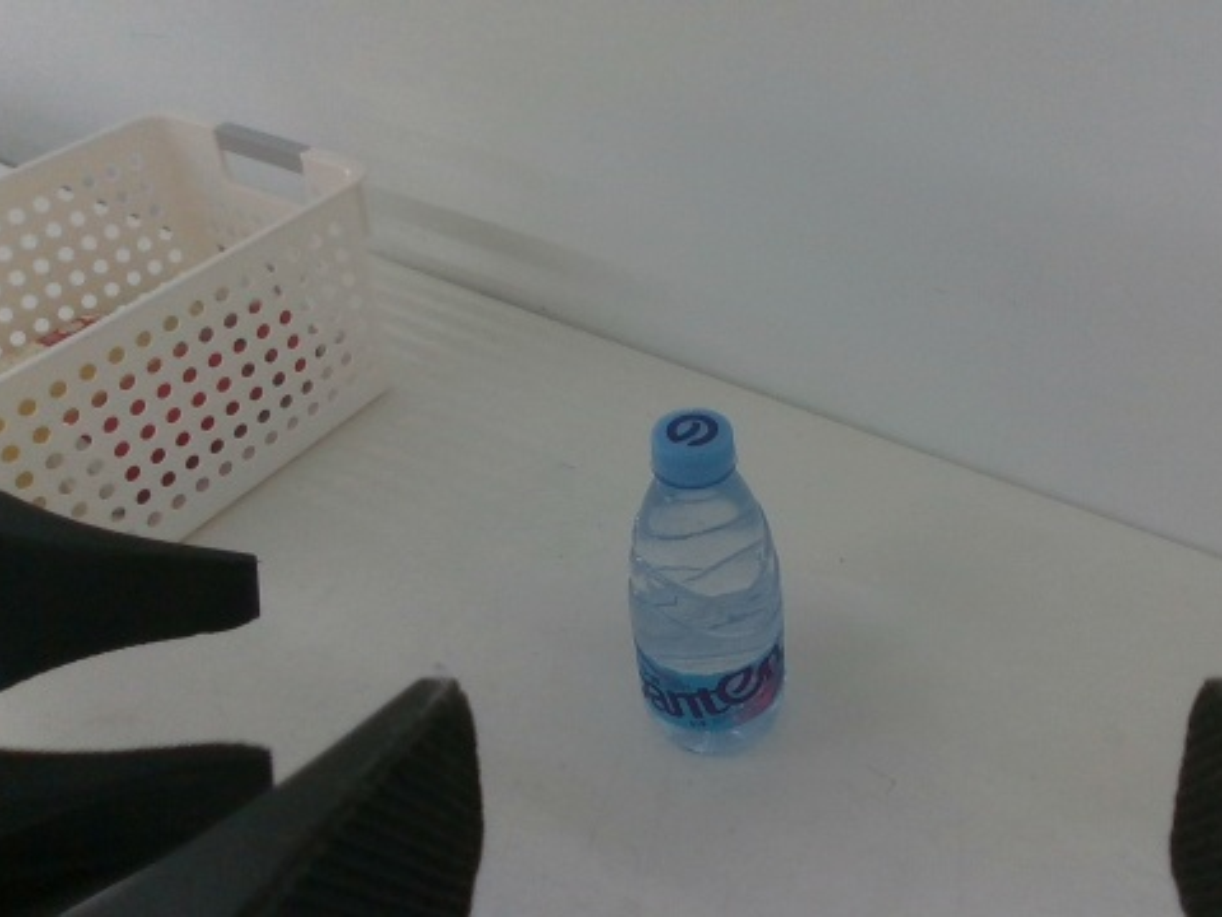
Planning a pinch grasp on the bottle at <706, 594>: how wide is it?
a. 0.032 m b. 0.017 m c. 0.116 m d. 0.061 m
d. 0.061 m
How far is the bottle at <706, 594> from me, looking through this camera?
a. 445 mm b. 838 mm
a. 445 mm
